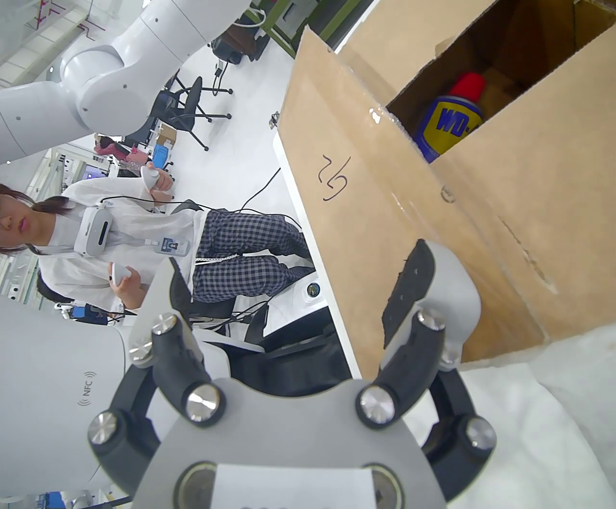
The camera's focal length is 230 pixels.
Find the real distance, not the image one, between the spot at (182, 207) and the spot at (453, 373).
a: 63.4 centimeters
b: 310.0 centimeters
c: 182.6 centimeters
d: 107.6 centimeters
d
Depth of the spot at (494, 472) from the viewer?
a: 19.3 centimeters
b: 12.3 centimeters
a
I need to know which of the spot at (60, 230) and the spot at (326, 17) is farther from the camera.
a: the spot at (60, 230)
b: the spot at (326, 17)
b
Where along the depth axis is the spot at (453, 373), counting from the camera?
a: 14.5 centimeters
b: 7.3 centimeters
b
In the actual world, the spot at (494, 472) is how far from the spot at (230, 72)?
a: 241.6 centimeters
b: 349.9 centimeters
b
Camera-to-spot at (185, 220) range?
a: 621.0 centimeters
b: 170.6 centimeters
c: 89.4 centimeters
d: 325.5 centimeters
c
